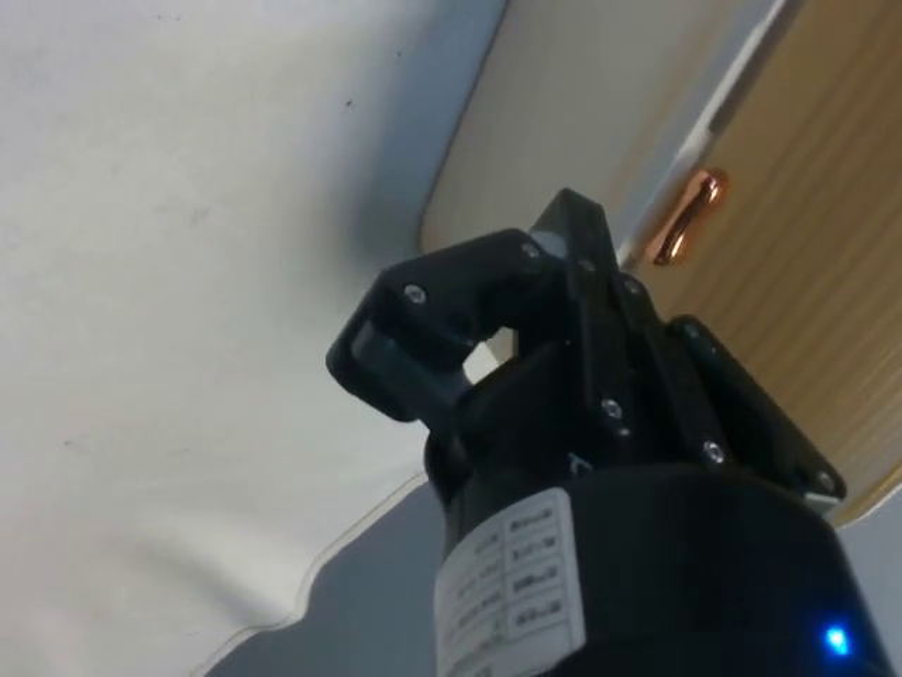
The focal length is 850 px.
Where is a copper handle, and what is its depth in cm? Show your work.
Location: (702, 193)
Edges: (657, 264), (719, 170)
Apparent size = √((719 − 657)² + (264 − 170)²) = 113 px
Real size ≈ 4.4 cm
Depth = focal length × real size ÷ apparent size = 850 × 4.4 ÷ 113 = 33.1 cm
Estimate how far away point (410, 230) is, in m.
0.49
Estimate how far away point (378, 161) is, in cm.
43.6
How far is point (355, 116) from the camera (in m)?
0.41
